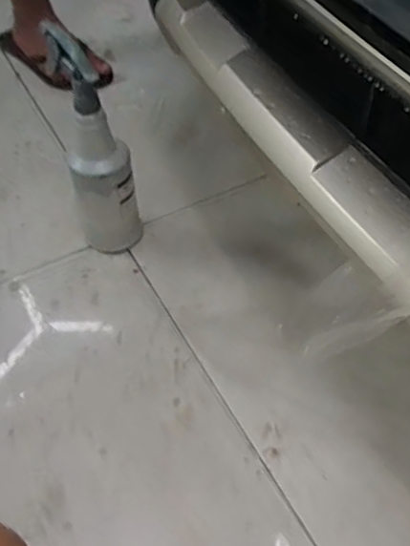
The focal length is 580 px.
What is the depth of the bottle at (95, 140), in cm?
76.6
